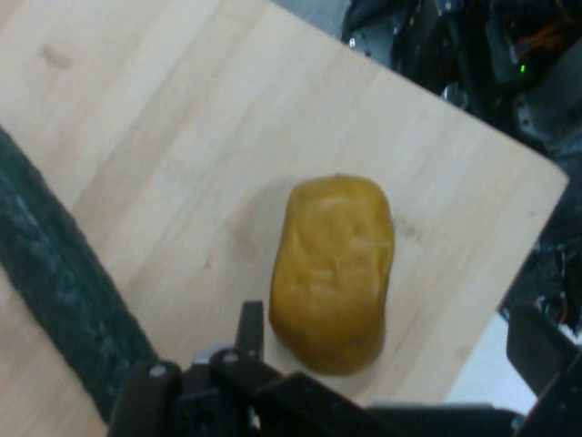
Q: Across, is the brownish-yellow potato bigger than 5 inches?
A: no
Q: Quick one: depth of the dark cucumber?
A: The depth is 9.9 inches.
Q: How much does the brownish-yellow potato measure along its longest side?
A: Probably 3.5 inches.
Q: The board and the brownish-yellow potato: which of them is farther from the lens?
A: Looks like the board.
